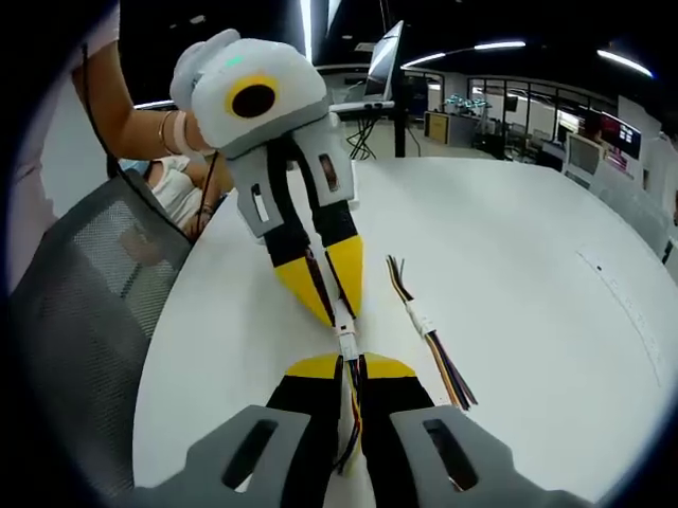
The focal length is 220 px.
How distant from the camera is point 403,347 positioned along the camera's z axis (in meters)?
0.15

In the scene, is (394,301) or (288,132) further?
(394,301)

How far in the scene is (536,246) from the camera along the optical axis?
0.23 meters

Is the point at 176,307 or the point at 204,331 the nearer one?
the point at 204,331

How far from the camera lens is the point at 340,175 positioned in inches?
5.21

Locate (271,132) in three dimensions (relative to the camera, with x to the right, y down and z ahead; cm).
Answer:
(-4.7, -7.8, 11.9)

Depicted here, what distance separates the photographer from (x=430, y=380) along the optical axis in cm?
13.1

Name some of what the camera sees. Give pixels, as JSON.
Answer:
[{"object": "spare cable", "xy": [427, 328]}, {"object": "grey mesh chair", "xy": [85, 286]}, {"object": "laptop", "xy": [384, 66]}]

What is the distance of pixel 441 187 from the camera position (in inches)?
15.03

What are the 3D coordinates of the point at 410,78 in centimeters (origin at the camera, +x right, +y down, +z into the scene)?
(165.2, -460.6, 421.1)

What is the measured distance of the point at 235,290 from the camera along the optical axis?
0.701 ft

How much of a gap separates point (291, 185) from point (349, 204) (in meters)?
0.34

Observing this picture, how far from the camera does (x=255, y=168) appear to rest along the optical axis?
0.439ft

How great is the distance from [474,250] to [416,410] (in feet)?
0.74

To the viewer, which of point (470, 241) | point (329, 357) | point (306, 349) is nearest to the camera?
point (329, 357)

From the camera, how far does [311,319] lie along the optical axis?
0.600ft

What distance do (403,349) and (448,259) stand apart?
4.73 inches

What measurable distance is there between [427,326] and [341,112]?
0.51 m
